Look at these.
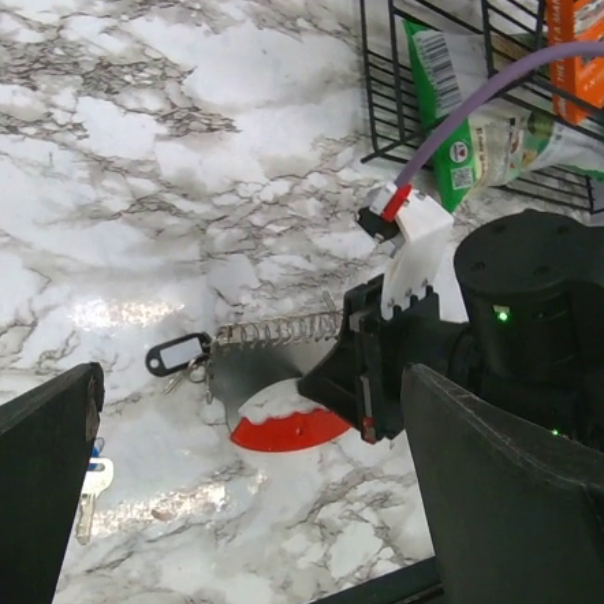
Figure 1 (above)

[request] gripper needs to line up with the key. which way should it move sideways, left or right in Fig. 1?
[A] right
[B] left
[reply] B
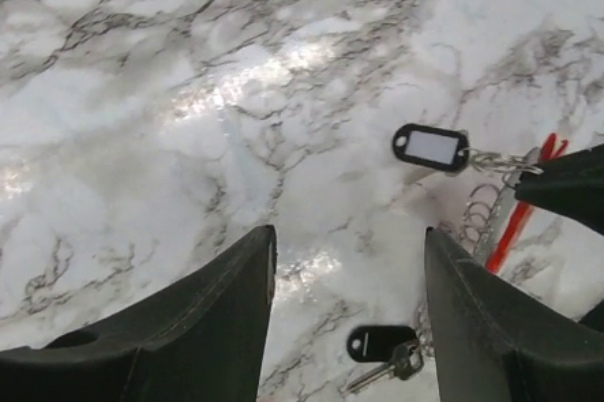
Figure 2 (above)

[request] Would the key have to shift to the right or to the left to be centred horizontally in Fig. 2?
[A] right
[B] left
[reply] B
